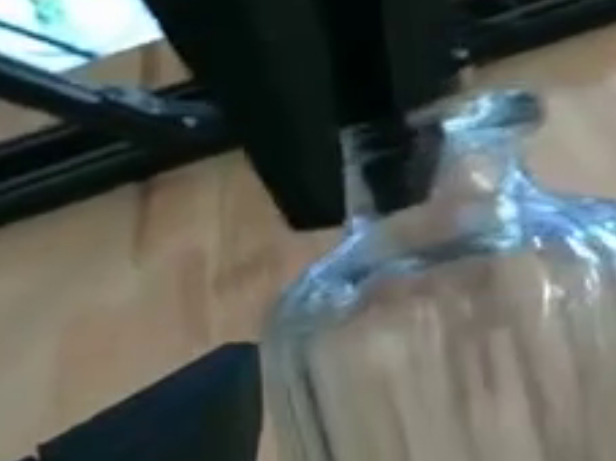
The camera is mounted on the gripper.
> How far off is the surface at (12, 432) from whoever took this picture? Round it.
I'd estimate 48 centimeters.
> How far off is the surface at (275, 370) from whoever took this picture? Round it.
I'd estimate 11 centimeters.
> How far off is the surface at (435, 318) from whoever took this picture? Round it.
I'd estimate 10 centimeters.
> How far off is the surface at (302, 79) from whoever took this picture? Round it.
I'd estimate 11 centimeters.
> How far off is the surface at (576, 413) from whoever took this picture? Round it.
I'd estimate 10 centimeters.
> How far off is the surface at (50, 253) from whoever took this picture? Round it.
I'd estimate 58 centimeters.
